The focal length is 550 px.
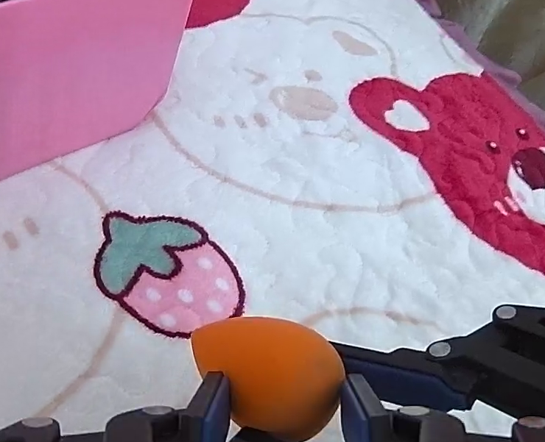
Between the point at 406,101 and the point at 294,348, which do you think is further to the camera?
the point at 406,101

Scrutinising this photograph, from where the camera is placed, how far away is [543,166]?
1.342 ft

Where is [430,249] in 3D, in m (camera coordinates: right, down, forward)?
(0.096, 0.017, 0.324)

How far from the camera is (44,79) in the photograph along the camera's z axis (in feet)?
0.763

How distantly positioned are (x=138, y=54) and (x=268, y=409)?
0.619 feet

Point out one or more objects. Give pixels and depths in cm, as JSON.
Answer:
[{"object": "orange egg-shaped sponge", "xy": [269, 379], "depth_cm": 15.5}, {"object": "bear-print blanket", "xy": [350, 218], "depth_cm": 32.0}]

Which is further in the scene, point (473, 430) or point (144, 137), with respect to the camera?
point (144, 137)

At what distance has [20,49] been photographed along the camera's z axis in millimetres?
209

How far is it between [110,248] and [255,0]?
26.0 centimetres

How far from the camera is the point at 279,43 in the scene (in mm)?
399

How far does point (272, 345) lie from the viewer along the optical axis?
164mm

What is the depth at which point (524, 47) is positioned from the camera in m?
0.768

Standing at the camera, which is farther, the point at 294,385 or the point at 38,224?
the point at 38,224

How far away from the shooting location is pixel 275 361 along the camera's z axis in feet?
0.520

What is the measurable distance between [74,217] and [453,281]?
217 millimetres

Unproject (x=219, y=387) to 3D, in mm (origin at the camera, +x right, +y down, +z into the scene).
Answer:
(-14, 44, 140)

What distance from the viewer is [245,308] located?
0.877 feet

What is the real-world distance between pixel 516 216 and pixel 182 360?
0.839 feet
